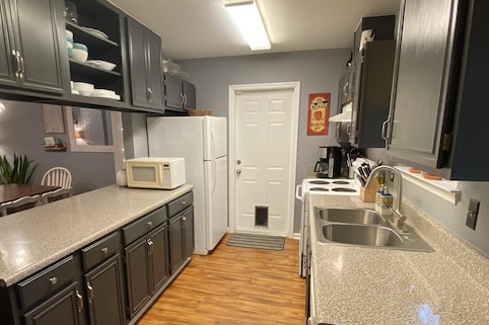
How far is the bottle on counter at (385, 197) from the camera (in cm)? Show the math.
Endpoints: (382, 176), (379, 212)
Physical size: about 25.0 cm
Apparent size = sqrt((382 - 379)^2 + (212 - 176)^2) = 36 px
Focal length: about 290 px
Distance from the camera = focal length * physical size / apparent size = 290 * 25.0 / 36 = 201.4 cm
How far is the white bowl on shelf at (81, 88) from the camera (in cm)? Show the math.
Endpoints: (71, 85), (94, 89)
Physical size: about 15.8 cm
Apparent size = sqrt((94 - 71)^2 + (89 - 85)^2) = 23 px
Distance from the camera = focal length * physical size / apparent size = 290 * 15.8 / 23 = 199.2 cm
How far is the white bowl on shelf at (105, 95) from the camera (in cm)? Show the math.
Endpoints: (91, 94), (120, 98)
Physical size: about 22.1 cm
Apparent size = sqrt((120 - 91)^2 + (98 - 94)^2) = 29 px
Distance from the camera = focal length * physical size / apparent size = 290 * 22.1 / 29 = 221.0 cm
